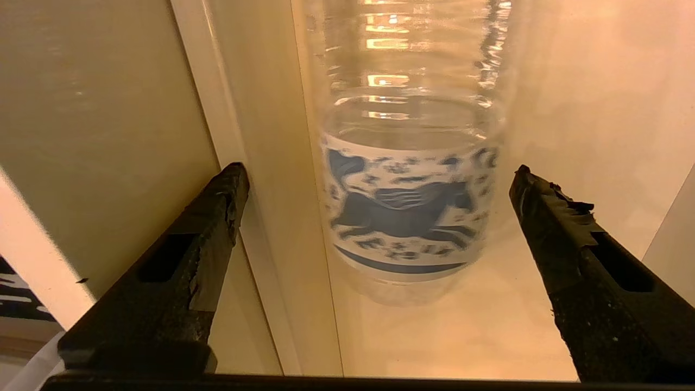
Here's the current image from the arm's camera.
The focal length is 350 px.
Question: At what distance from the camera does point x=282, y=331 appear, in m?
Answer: 0.174 meters, roughly.

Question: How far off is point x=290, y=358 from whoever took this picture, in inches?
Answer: The camera is 7.4 inches from point x=290, y=358.

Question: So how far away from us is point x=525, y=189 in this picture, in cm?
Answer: Depth: 12.0 centimeters.

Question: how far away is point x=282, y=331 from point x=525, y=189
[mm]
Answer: approx 129 millimeters

